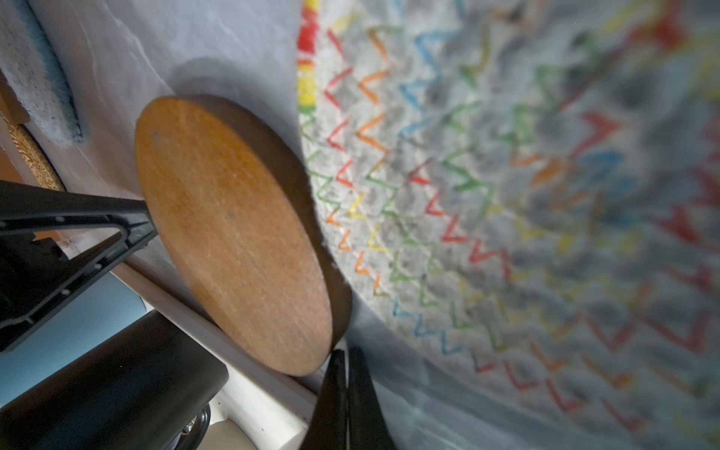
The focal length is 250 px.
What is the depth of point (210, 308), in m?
0.126
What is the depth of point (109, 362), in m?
0.154
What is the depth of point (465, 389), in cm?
7.3
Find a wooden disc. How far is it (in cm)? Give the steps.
Pixel: (223, 179)
Opposite edges: (191, 97), (297, 374)
Apparent size = √((297 − 191)² + (374 − 97)²) = 297 px
Actual size ≈ 9.8 cm
Depth = focal length × actual size ÷ apparent size = 250 × 9.8 ÷ 297 = 8.2 cm
